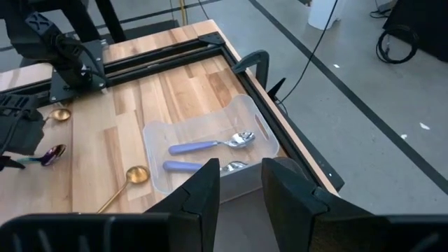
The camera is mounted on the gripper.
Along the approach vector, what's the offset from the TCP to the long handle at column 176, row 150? Around 29.5 cm to go.
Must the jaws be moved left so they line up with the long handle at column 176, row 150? Yep.
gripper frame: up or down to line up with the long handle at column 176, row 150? It's down in the gripper's frame.
